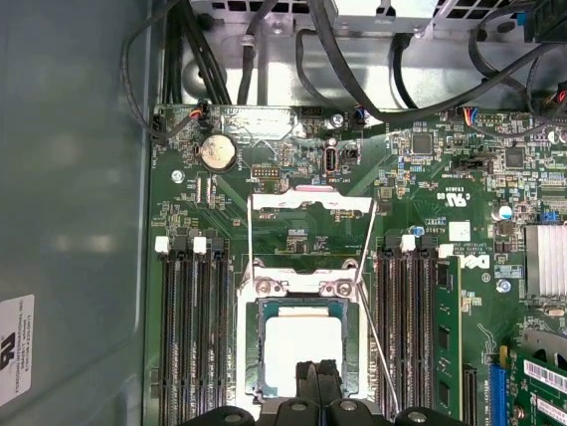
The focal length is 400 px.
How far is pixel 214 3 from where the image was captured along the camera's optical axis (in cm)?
24.2

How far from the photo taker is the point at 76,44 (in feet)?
0.503

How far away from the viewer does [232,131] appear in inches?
9.37

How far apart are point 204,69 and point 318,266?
0.142m

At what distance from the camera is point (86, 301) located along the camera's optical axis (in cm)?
16.3

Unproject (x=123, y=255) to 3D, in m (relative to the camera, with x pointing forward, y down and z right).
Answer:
(0.203, 0.022, -0.082)

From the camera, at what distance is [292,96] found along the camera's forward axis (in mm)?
255

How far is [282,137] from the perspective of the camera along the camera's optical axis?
0.238 m

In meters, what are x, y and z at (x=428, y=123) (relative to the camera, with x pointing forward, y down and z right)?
(0.240, -0.055, 0.089)

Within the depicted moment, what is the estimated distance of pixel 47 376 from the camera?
0.443ft

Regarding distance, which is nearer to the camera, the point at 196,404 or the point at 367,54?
the point at 196,404

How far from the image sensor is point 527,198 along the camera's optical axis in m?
0.237

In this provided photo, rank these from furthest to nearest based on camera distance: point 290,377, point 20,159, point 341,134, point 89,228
point 341,134 > point 290,377 > point 89,228 > point 20,159

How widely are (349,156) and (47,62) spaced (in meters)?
0.154

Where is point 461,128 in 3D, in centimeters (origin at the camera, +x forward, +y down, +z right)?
(24.0, -5.2, 11.0)

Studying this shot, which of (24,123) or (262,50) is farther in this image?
(262,50)

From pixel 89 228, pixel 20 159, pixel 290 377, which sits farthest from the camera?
pixel 290 377

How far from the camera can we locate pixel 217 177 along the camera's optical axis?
235mm

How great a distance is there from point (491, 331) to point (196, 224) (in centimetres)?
18.7

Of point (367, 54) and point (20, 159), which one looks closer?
point (20, 159)

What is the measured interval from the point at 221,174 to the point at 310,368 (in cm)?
12.8

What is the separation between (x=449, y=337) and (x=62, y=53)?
8.63 inches

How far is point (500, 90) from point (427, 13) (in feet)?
0.415
